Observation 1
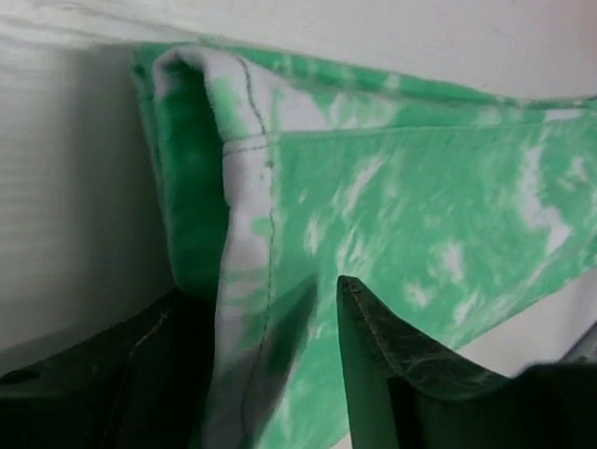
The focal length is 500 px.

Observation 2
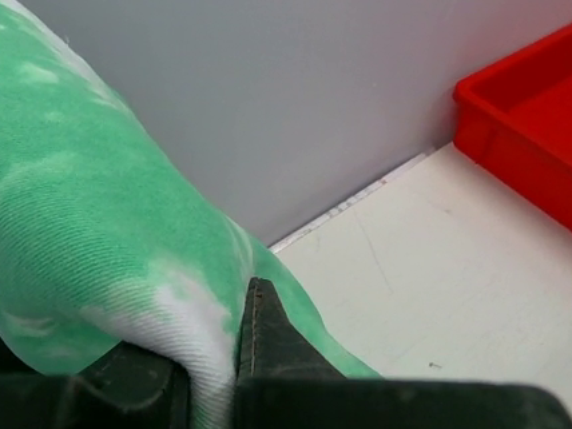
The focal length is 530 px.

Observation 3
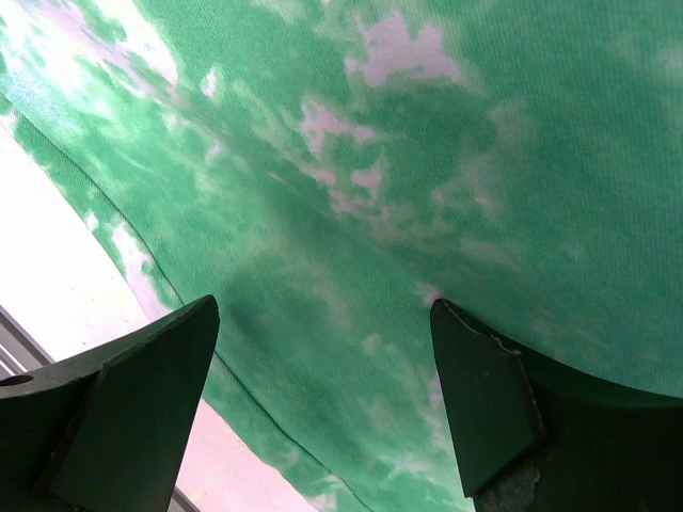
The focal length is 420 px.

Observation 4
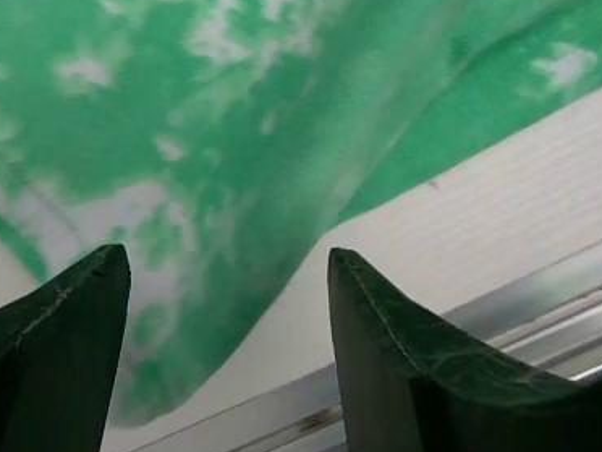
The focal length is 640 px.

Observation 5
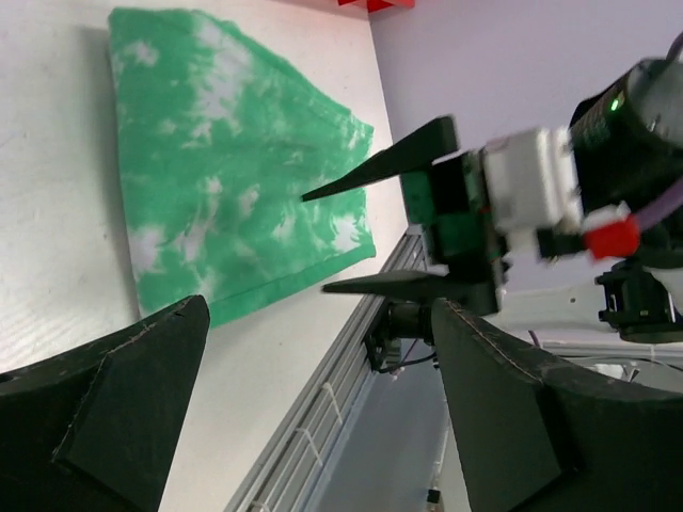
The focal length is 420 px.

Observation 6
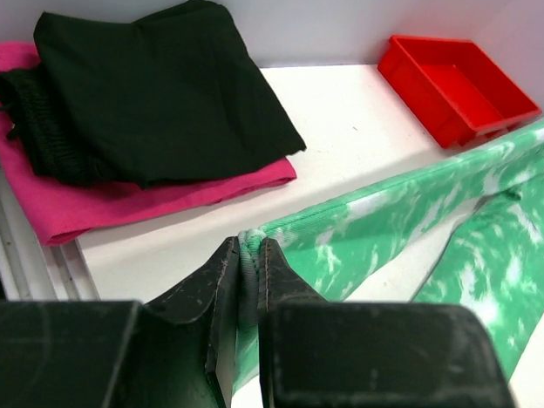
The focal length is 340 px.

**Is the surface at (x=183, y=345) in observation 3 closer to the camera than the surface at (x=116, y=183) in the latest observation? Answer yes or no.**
Yes.

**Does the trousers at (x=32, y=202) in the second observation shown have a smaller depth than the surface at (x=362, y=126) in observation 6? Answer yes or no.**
Yes.

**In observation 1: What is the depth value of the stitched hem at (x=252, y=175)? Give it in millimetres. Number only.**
113

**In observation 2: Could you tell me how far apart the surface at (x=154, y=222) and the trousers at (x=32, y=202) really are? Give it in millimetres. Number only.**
25

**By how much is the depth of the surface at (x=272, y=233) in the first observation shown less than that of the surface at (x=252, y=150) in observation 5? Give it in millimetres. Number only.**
222

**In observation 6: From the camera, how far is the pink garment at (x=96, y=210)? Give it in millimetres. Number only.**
327

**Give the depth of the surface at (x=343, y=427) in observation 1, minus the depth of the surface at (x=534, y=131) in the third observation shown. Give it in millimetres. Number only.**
113

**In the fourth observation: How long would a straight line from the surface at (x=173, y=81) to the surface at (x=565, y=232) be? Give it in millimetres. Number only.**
139

